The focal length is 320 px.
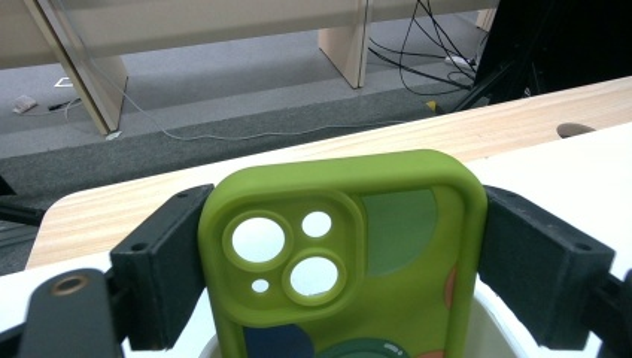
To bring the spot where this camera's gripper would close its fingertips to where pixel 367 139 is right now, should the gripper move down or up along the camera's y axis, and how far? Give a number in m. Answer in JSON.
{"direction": "up", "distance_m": 0.052}

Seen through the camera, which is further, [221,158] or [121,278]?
[221,158]

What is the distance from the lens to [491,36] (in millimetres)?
1174

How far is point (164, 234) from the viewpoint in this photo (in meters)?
0.070

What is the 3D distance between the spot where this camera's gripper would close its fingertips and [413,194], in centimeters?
3.5

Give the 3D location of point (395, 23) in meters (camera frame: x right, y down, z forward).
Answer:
(0.548, -1.065, 2.190)

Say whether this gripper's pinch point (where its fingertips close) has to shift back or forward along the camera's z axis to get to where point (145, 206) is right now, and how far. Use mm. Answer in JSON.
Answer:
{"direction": "forward", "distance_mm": 176}

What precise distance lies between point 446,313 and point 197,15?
55.95 inches

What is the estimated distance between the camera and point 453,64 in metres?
1.809

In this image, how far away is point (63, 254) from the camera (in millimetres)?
259

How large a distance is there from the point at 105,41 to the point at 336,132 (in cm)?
97.2

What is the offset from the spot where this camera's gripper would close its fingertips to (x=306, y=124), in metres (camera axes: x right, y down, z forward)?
(-0.051, -0.261, 1.380)

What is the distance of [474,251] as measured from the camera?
0.089 meters

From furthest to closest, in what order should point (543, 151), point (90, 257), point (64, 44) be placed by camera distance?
point (64, 44) → point (543, 151) → point (90, 257)

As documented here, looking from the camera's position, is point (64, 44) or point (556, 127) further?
point (64, 44)

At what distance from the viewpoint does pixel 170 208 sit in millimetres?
83

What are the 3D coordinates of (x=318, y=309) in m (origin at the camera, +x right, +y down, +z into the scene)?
(0.001, 0.036, 0.089)

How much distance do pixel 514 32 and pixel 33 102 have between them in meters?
2.223

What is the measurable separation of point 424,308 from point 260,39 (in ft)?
7.688

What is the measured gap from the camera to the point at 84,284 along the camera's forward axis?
0.198 feet

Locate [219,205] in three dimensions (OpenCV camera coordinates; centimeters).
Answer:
(-2.3, 0.6, 7.8)

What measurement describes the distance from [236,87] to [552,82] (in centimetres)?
143.3

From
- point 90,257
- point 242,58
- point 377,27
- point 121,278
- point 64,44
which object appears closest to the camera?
point 121,278

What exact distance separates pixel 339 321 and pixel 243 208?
0.044m

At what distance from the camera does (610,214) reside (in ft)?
0.842

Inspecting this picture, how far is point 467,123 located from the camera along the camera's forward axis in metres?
0.377

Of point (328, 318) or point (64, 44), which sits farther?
point (64, 44)
